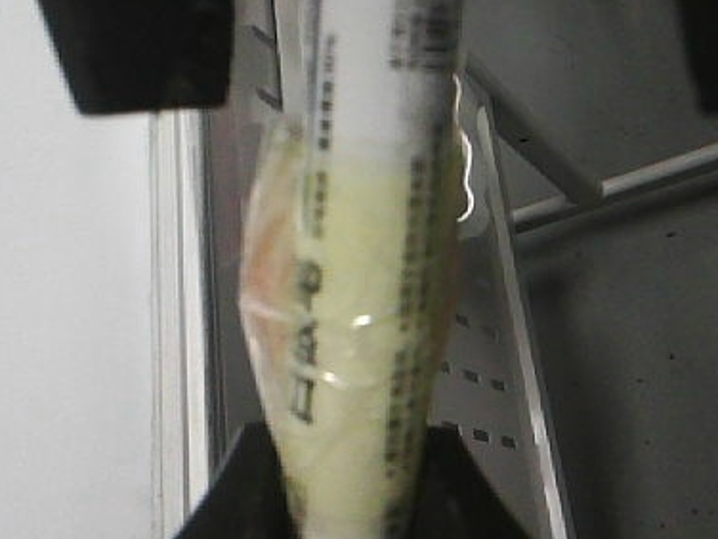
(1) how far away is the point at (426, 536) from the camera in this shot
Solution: 3.7 inches
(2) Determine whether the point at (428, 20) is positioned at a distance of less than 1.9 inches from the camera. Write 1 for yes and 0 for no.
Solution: 0
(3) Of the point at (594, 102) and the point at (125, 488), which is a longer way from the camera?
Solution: the point at (594, 102)
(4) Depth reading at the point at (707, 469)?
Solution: 40.7 inches
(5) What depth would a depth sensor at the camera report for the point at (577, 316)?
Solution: 45.9 inches
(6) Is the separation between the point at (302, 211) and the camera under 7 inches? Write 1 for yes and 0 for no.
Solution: 1
